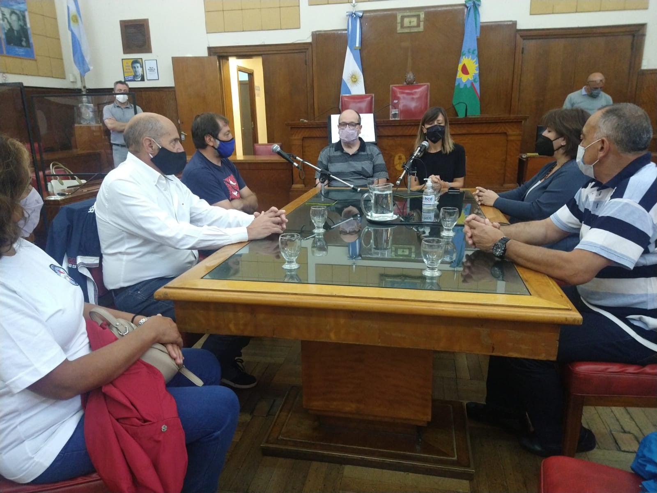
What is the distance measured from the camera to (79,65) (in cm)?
659

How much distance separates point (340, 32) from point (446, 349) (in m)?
5.91

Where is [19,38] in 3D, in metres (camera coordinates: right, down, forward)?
(-4.02, -2.70, 5.94)

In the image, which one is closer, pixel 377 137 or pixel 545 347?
pixel 545 347

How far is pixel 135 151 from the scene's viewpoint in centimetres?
175

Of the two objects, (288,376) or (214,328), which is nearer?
(214,328)

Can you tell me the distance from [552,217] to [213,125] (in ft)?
5.85

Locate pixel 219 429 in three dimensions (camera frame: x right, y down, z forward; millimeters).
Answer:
(-270, 456, 1134)

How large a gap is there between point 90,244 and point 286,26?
549 cm

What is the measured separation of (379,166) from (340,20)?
381 centimetres

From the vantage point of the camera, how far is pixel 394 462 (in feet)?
4.90

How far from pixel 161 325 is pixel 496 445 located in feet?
4.01

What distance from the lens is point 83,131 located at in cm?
524

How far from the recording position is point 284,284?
121 centimetres

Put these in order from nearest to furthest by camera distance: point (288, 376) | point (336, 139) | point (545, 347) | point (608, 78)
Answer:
point (545, 347)
point (288, 376)
point (336, 139)
point (608, 78)

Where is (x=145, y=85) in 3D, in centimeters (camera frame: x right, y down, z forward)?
(-273, -240, 680)

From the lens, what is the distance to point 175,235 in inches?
63.7

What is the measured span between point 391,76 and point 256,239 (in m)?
5.14

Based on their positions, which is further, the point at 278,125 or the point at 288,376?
the point at 278,125

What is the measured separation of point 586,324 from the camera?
52.9 inches

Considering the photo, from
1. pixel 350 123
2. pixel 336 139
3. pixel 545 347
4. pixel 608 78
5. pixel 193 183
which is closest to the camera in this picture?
pixel 545 347

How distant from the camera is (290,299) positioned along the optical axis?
113 centimetres

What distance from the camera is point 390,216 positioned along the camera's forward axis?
1.91m
